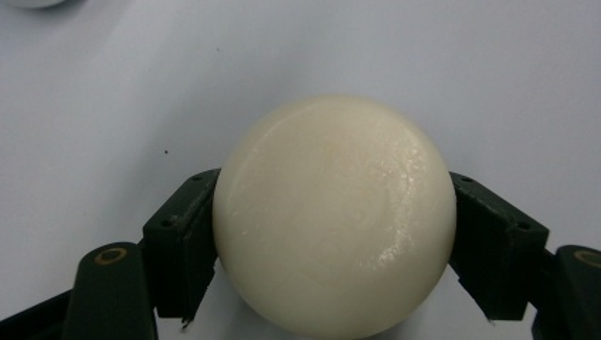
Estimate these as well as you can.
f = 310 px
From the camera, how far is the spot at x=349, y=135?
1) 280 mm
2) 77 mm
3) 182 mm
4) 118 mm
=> 2)
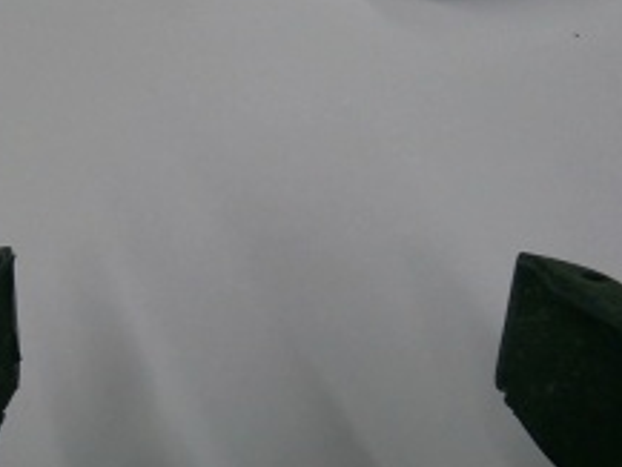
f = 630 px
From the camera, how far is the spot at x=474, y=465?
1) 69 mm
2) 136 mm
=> 2)
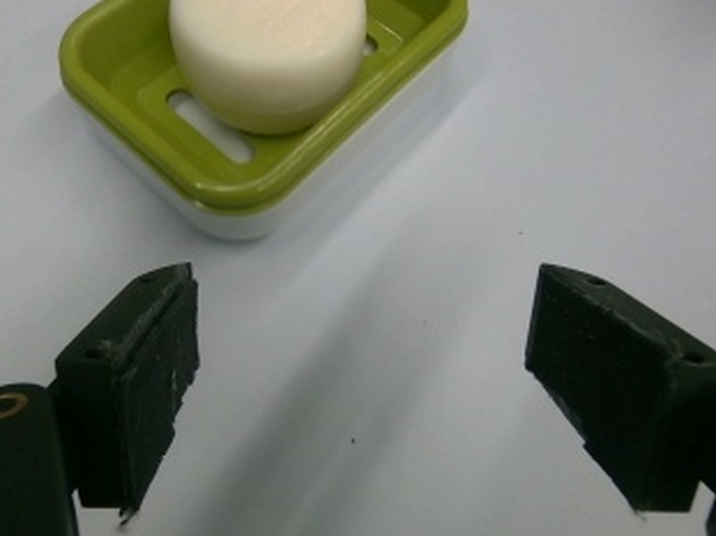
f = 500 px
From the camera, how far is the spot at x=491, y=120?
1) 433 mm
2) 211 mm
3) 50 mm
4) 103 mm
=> 2)
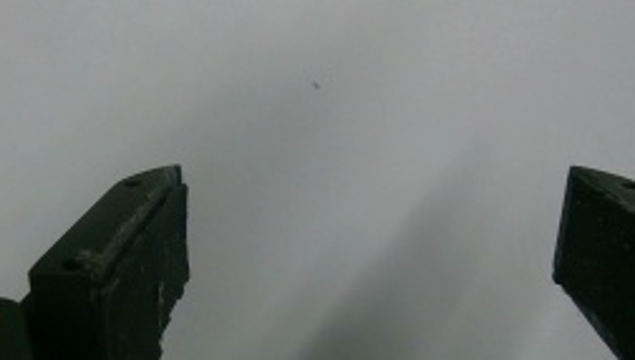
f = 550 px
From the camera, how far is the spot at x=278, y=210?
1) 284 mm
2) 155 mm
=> 2)
